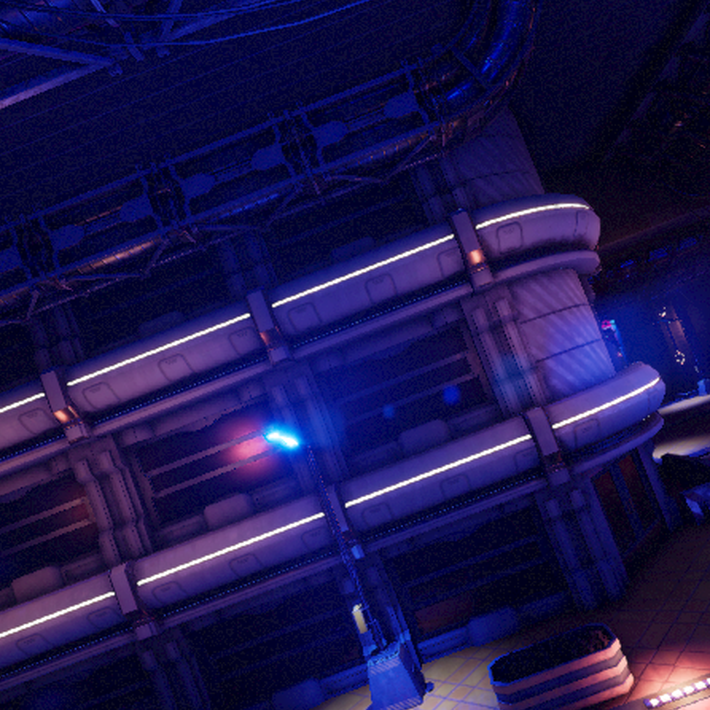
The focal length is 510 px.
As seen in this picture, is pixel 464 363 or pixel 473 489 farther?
pixel 464 363

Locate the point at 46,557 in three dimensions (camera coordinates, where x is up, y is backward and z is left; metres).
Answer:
(-5.11, -13.17, 7.51)

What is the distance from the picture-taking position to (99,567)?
41.7 feet

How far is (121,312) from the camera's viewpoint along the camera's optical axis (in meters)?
13.7

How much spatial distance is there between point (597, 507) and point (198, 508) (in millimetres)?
9698

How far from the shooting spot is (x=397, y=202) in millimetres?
12951

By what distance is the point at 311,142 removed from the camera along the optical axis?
413 inches

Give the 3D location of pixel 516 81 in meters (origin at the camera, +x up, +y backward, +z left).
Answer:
(5.14, -9.95, -3.14)

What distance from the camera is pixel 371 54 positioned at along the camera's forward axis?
36.3ft

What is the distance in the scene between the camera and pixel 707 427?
23.3 metres

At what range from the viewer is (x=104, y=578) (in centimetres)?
1170

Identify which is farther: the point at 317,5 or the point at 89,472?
the point at 89,472

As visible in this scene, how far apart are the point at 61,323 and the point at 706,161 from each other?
21.3m

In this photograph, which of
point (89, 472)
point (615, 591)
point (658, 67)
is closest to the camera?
point (615, 591)

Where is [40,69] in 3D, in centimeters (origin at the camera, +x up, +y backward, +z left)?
(442, -922, 486)

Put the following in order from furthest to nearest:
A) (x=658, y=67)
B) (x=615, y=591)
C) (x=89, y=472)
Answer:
(x=658, y=67) > (x=89, y=472) > (x=615, y=591)

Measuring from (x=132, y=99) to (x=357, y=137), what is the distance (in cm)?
418

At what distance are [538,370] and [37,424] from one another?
11.5 metres

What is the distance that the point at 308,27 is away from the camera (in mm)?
9969

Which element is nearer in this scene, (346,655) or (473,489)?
(473,489)

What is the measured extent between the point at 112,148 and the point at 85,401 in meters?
5.39

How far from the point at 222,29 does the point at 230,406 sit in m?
7.54

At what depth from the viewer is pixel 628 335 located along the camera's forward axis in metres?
46.2
